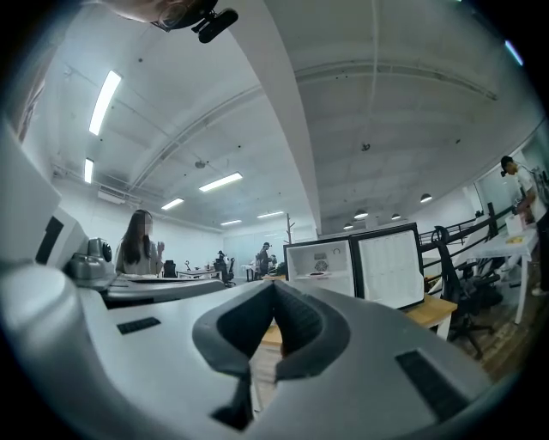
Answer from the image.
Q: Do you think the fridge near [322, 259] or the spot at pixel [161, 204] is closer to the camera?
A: The fridge near [322, 259] is nearer the lens.
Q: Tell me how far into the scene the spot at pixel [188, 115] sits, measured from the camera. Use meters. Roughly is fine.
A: Looks like 1.56 meters.
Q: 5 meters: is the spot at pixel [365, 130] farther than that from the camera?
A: Nope
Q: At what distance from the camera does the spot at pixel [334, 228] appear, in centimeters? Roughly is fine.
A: The spot at pixel [334, 228] sits about 590 centimeters away.
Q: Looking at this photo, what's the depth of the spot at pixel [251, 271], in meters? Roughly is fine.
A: Roughly 5.57 meters.
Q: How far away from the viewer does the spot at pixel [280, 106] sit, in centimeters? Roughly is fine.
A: It's about 76 centimeters away.
